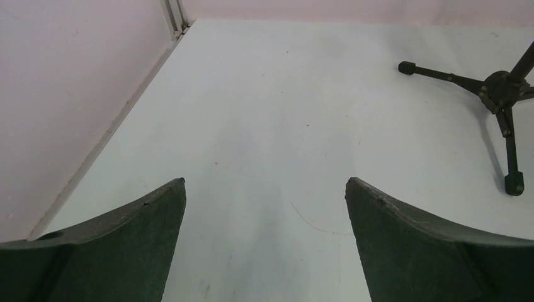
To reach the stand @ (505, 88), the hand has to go right.
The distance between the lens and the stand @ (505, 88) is 29.3 cm.
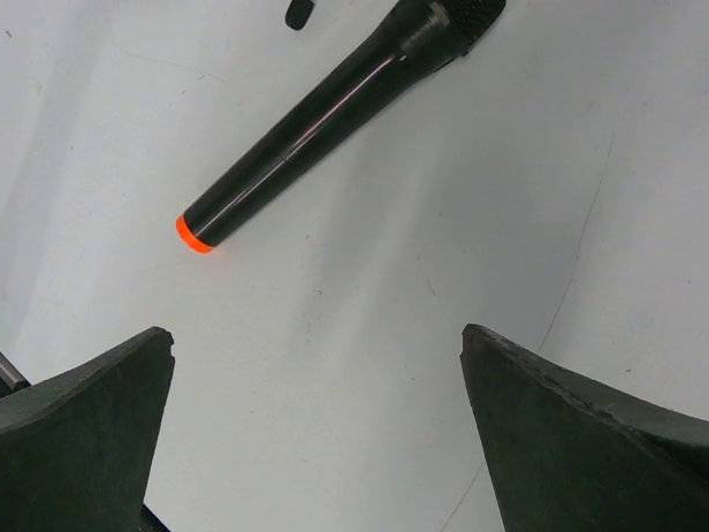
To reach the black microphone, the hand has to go right.
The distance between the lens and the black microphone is 26.2 cm.
